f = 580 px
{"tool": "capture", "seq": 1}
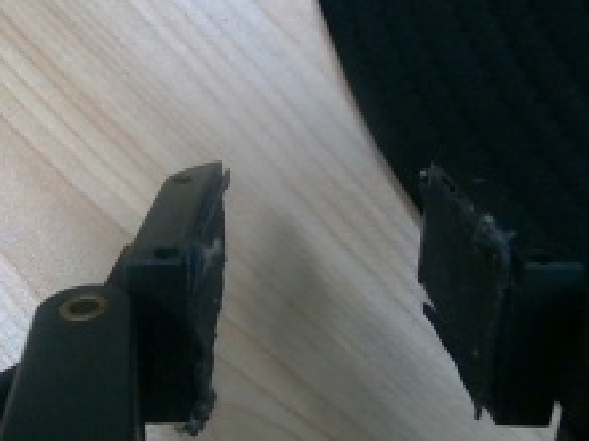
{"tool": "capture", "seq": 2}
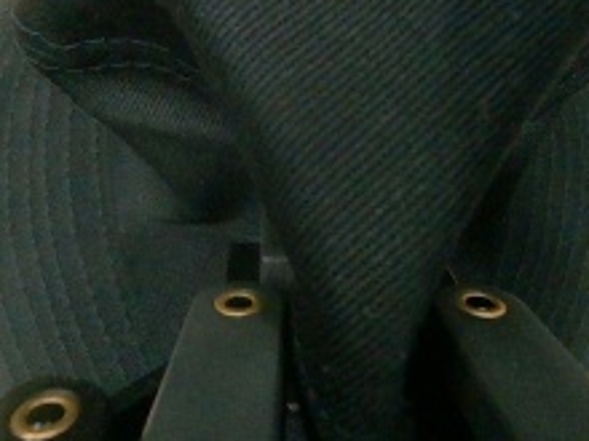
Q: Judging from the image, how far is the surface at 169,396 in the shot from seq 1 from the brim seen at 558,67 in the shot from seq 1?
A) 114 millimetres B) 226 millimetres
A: A)
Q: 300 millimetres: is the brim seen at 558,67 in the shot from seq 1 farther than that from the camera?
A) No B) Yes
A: A)
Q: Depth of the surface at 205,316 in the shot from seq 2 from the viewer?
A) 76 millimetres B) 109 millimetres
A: A)
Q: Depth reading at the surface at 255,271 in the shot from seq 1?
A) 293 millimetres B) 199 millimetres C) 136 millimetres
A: C)
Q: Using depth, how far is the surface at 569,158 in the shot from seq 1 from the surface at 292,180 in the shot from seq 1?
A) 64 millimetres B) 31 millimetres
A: A)
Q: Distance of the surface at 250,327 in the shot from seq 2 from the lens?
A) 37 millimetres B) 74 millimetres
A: B)
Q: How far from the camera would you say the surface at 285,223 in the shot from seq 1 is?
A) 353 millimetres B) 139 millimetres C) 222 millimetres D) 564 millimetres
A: B)
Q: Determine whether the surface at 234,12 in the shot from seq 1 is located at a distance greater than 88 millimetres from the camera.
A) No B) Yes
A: B)
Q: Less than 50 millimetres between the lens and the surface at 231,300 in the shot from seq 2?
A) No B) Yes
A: A)
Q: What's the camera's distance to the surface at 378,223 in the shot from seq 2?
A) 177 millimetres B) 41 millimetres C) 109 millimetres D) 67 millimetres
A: D)
